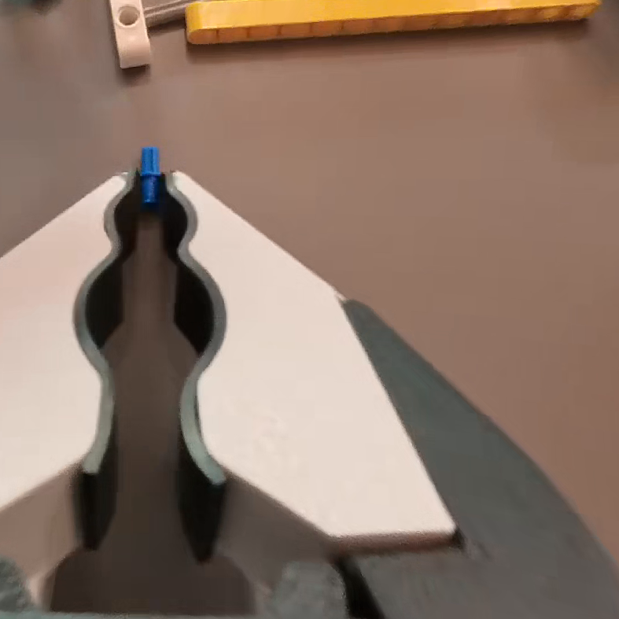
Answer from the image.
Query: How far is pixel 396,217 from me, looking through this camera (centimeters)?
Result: 16.0 centimeters
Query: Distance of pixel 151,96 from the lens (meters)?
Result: 0.152 meters
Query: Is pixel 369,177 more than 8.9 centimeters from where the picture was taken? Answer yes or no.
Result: Yes
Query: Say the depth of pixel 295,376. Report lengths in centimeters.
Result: 8.5 centimeters
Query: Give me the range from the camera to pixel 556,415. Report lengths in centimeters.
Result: 16.0 centimeters
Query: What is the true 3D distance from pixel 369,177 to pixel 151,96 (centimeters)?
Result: 5.8 centimeters
